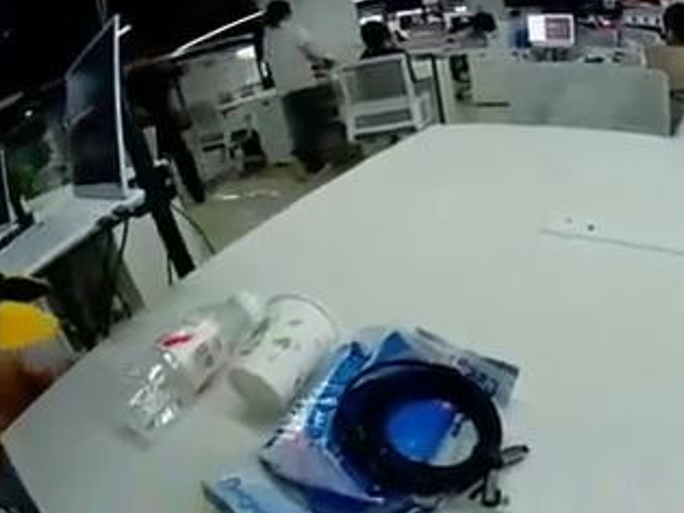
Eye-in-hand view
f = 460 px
Along the viewing direction, how far away is the point at [659, 83]? (Unit: millimeters) Somewhere near 909 mm.
Tell me how far into the scene the point at [18, 368] sits, measured from the camera. (Unit: millimeters) 736 mm from the camera.
Which of the point at [418, 42] or the point at [144, 168] is the shorter distance from the camera? The point at [144, 168], it seems.
Order the point at [35, 274] and the point at [213, 505] by distance to the camera: which is closest? It's the point at [213, 505].
Less than 400 mm from the camera: is that where the point at [617, 407] is? Yes.
I'd like to know the distance between the point at [144, 168] and the point at [18, 368]. (Unit: millimeters) Looks like 477 mm.
